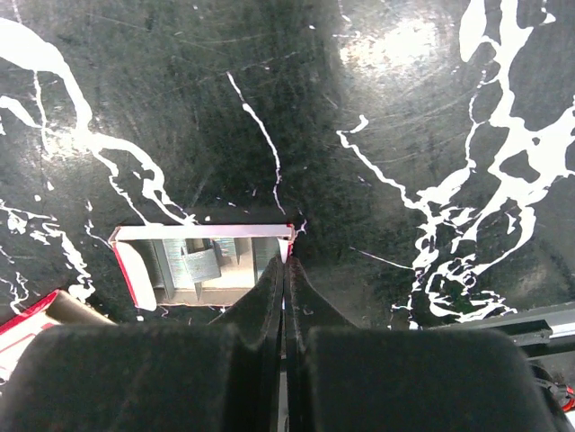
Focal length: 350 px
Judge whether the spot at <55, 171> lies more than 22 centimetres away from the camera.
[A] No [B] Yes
A
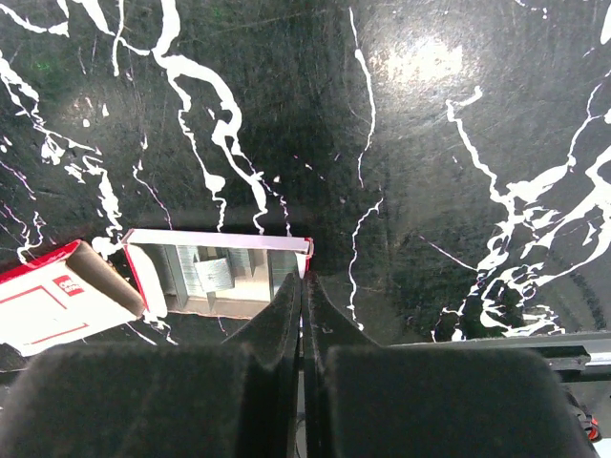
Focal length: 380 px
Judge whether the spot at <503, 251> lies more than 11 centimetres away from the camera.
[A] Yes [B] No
A
